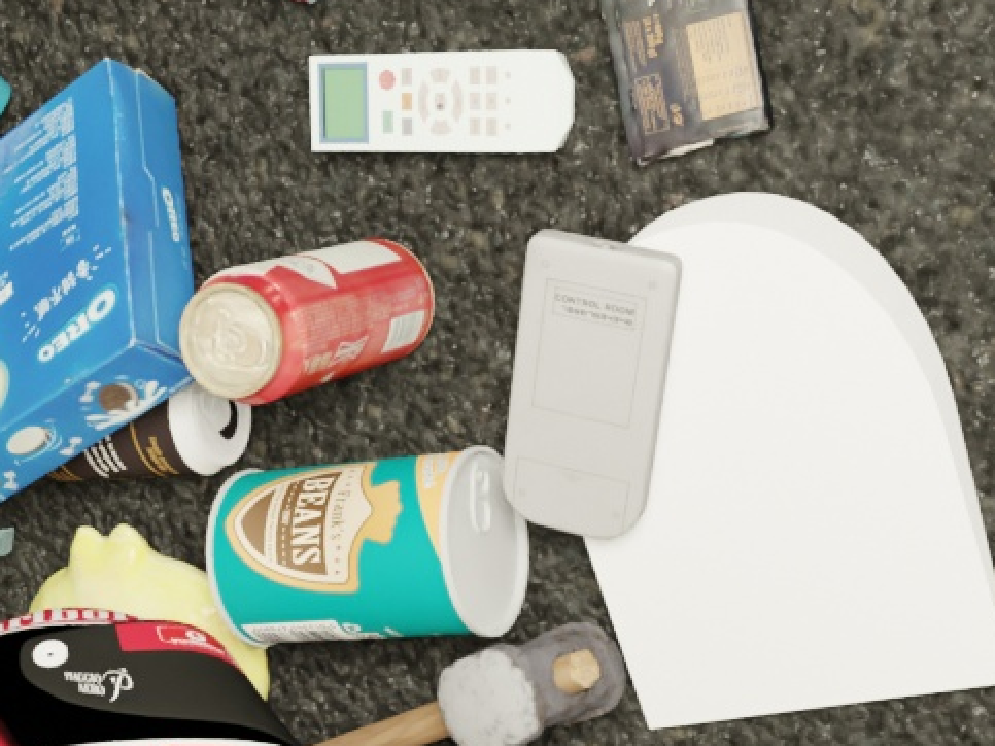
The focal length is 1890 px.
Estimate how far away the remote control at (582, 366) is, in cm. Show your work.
Opposite edges: (607, 239), (564, 531)
Actual size across the line of sight ≈ 14.5 cm
Size in the image = √((607 − 564)² + (531 − 239)²) = 295 px
Distance from the camera = focal length × actual size / size in the image = 1890 × 14.5 / 295 = 92.9 cm
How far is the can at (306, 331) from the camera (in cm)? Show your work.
Opposite edges: (180, 349), (435, 296)
Actual size across the line of sight ≈ 13.2 cm
Size in the image = √((435 − 180)² + (349 − 296)²) = 260 px
Distance from the camera = focal length × actual size / size in the image = 1890 × 13.2 / 260 = 96.0 cm
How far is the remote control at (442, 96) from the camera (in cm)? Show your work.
Opposite edges: (308, 100), (575, 100)
Actual size across the line of sight ≈ 13.8 cm
Size in the image = 575 − 308 = 267 px
Distance from the camera = focal length × actual size / size in the image = 1890 × 13.8 / 267 = 97.7 cm
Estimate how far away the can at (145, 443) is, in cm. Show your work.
Opposite edges: (62, 464), (239, 458)
Actual size across the line of sight ≈ 10.2 cm
Size in the image = √((239 − 62)² + (464 − 458)²) = 177 px
Distance from the camera = focal length × actual size / size in the image = 1890 × 10.2 / 177 = 108.9 cm
